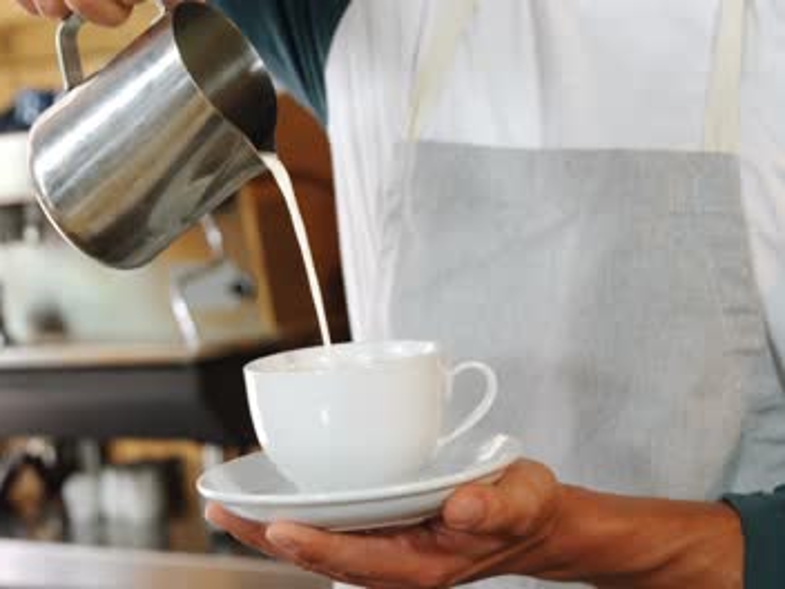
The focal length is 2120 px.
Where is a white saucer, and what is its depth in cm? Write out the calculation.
Pixel: (362, 505)
Edge pixels: (206, 498), (520, 454)
Apparent span = √((520 − 206)² + (498 − 454)²) = 317 px
Real span ≈ 14.6 cm
Depth = focal length × real span ÷ apparent span = 2120 × 14.6 ÷ 317 = 97.6 cm
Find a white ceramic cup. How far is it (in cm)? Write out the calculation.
Pixel: (357, 411)
Edge pixels: (253, 422), (493, 398)
Apparent span = √((493 − 253)² + (422 − 398)²) = 241 px
Real span ≈ 11.9 cm
Depth = focal length × real span ÷ apparent span = 2120 × 11.9 ÷ 241 = 104.7 cm
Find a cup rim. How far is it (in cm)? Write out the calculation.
Pixel: (362, 346)
Edge pixels: (246, 367), (440, 349)
Apparent span = √((440 − 246)² + (367 − 349)²) = 195 px
Real span ≈ 9.9 cm
Depth = focal length × real span ÷ apparent span = 2120 × 9.9 ÷ 195 = 107.6 cm
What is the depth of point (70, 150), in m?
1.217
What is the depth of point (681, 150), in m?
1.228
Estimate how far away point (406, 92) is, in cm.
130.7
